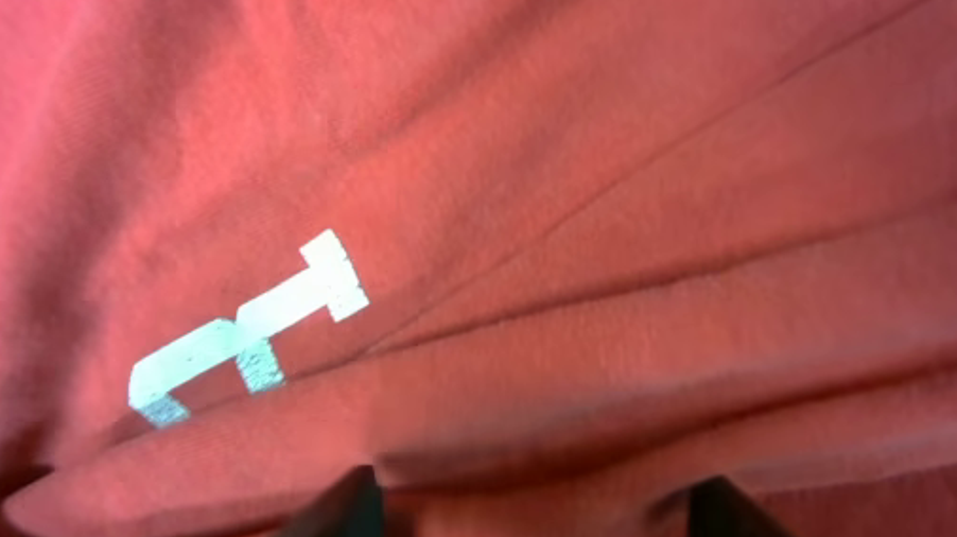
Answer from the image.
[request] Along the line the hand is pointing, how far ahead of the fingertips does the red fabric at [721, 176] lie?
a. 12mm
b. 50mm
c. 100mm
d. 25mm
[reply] d
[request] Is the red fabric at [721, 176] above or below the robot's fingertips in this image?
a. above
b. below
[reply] a
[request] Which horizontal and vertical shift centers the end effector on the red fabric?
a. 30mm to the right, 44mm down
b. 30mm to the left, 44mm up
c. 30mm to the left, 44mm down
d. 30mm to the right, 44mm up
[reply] d
